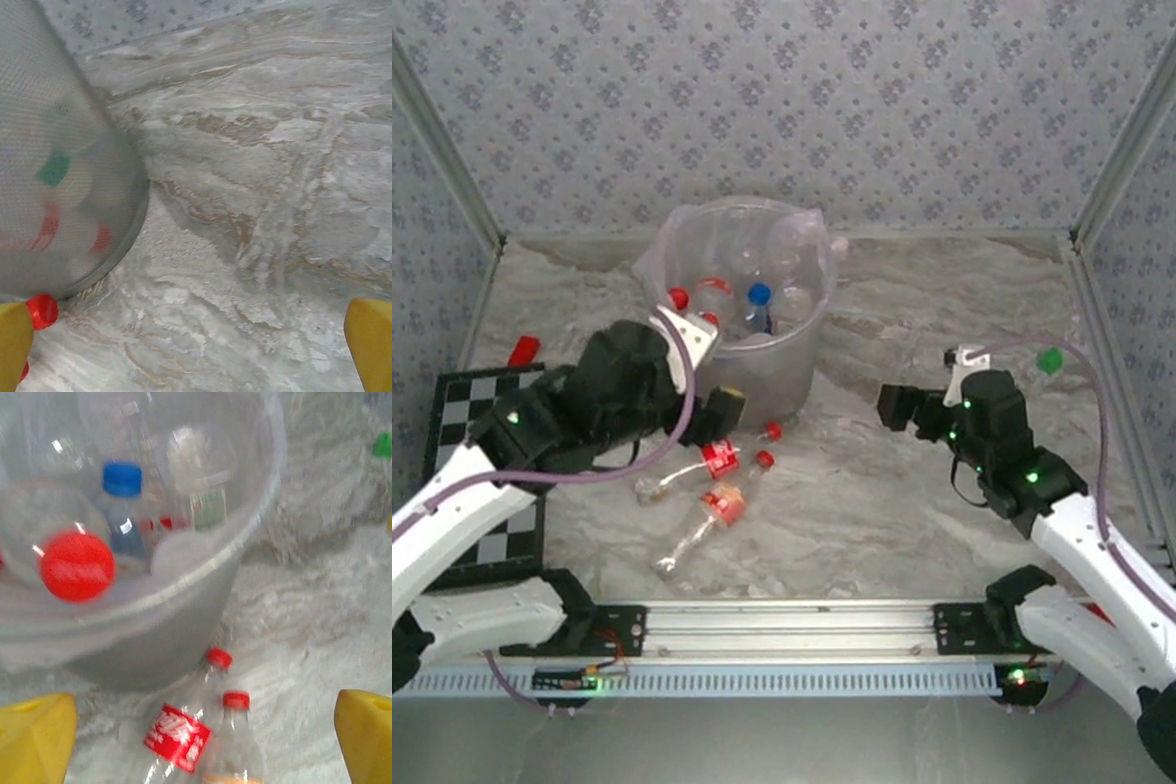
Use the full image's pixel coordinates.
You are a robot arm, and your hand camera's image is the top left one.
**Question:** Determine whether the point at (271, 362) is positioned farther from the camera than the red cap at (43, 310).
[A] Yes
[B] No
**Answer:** [B] No

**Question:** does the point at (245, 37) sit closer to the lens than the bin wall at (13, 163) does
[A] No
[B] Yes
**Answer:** [A] No

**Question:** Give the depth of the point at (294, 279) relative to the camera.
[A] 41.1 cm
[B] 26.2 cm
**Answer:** [B] 26.2 cm

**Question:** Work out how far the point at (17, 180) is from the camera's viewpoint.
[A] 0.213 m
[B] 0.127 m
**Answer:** [A] 0.213 m

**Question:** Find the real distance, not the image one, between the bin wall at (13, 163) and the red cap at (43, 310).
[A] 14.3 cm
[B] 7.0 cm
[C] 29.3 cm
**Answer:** [A] 14.3 cm

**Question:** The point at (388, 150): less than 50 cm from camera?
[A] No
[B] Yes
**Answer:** [B] Yes

